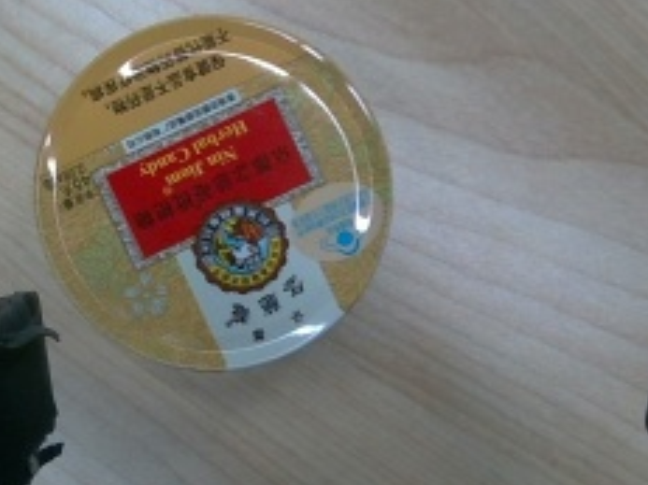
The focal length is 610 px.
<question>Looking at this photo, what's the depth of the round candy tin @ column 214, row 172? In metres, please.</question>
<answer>about 0.118 metres</answer>
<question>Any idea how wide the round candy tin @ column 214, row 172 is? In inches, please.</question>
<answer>about 2.6 inches</answer>
